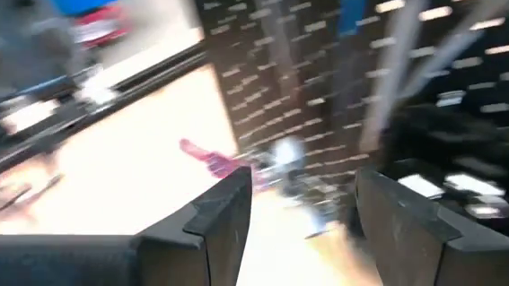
Operator: If the hand keeps moving straight where it points, how far until the fingertips are level with the peg board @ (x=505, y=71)?
Robot: Still 2.6 inches.
Operator: On which side, left or right, of the fingers is the peg board?
Robot: Right, no doubt.
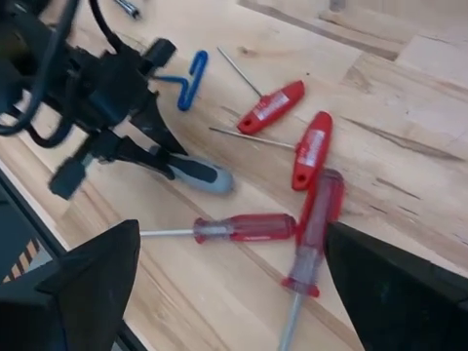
Operator: If the hand keeps moving straight where it points, how far until the fingertips are level with the red screwdriver @ (x=276, y=102)?
Robot: Still 8.7 inches.
Operator: On which side, left or right, of the fingers is the red screwdriver @ (x=276, y=102)?
Robot: Right, no doubt.
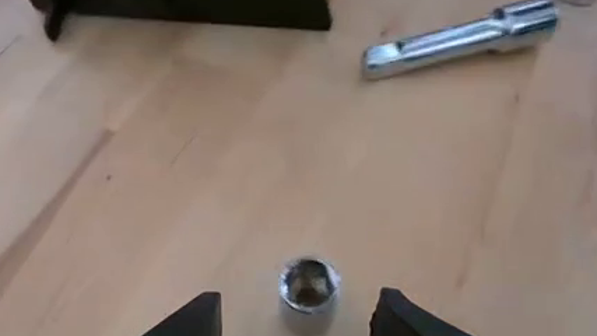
Operator: If the hand keeps moving straight where it points, how far until the fingertips are level with the thin silver shaft @ (x=518, y=27)?
Robot: Still 3.3 inches.
Operator: On which side, left or right, of the fingers is the thin silver shaft @ (x=518, y=27)?
Robot: Right, no doubt.
